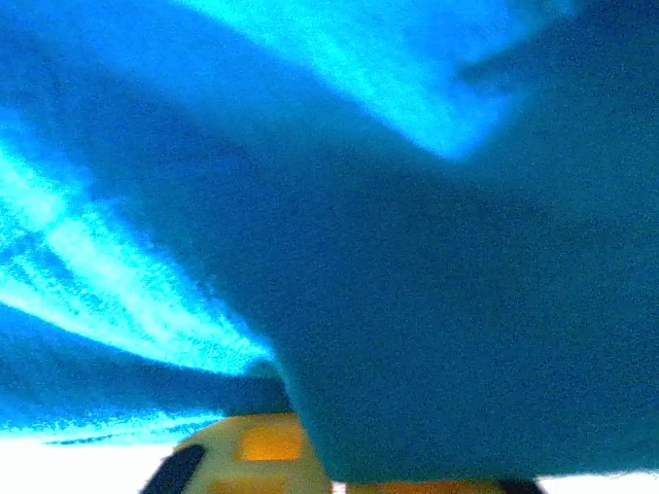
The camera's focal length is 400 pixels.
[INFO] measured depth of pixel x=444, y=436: 60 mm.
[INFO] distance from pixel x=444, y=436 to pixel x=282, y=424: 28 mm.
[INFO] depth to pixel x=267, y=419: 73 mm.
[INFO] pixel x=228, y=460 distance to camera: 61 mm.
